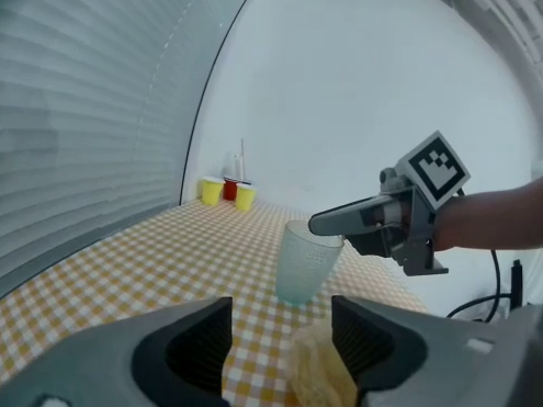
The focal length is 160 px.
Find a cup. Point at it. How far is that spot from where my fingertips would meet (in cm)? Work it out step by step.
Where the fingertips would meet: pixel (299, 295), depth ≈ 11.0 cm
Cup: pixel (306, 260), depth ≈ 18.2 cm
Ahead = object depth - fingertip depth = 18.2 - 11.0 = 7.2 cm
Right of the fingertips ≈ 1.3 cm
Down from the fingertips ≈ -0.7 cm
Straight-line distance = √(ahead² + right² + down²) = √(7.2² + 1.3² + (-0.7)²) = 7.3 cm
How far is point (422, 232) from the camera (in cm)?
14.7
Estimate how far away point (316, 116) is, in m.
0.644
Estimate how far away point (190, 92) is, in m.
0.305
